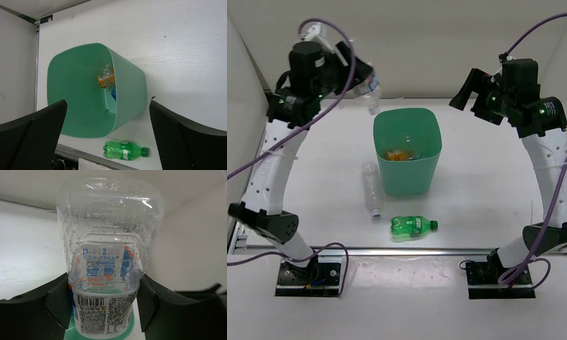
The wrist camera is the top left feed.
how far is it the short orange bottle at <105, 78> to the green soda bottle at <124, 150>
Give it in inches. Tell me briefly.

Somewhere around 10.1 inches.

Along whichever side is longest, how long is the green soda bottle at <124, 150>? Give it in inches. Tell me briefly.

It comes to about 6.3 inches.

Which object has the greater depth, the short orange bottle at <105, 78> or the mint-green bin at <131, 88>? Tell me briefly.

My answer is the short orange bottle.

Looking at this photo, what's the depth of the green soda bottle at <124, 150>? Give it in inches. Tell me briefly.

The camera is 18.7 inches from the green soda bottle at <124, 150>.

